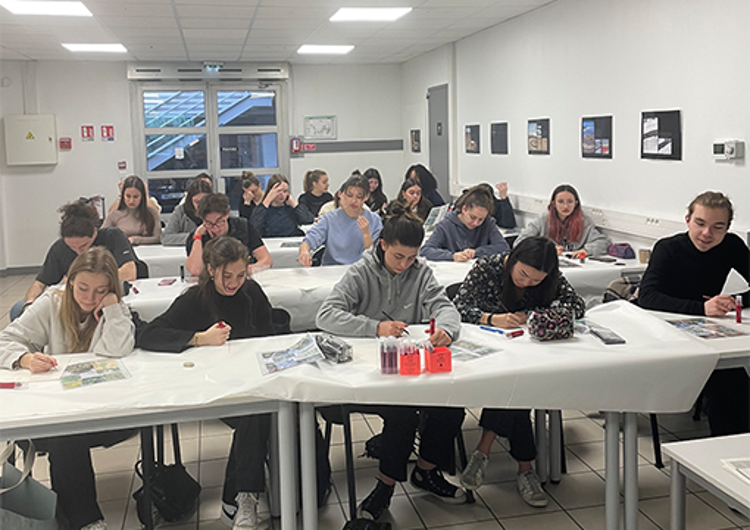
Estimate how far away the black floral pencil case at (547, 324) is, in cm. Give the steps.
Endpoints: (527, 324), (573, 324)
Real size ≈ 19.2 cm
Size in pixels = 573 - 527 = 46 px
Focal length ≈ 720 px
Depth = focal length * real size / size in pixels = 720 * 19.2 / 46 = 300.5 cm
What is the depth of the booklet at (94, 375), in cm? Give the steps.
Endpoints: (59, 378), (124, 366)
Real size ≈ 24.7 cm
Size in pixels = sqrt((124 - 59)^2 + (378 - 366)^2) = 66 px
Depth = focal length * real size / size in pixels = 720 * 24.7 / 66 = 269.5 cm
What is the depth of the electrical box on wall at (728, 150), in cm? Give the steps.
Endpoints: (712, 150), (744, 150)
Real size ≈ 20.5 cm
Size in pixels = 744 - 712 = 32 px
Depth = focal length * real size / size in pixels = 720 * 20.5 / 32 = 461.2 cm
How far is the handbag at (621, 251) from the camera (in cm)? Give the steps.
Endpoints: (607, 251), (634, 251)
Real size ≈ 20.2 cm
Size in pixels = 634 - 607 = 27 px
Depth = focal length * real size / size in pixels = 720 * 20.2 / 27 = 538.7 cm
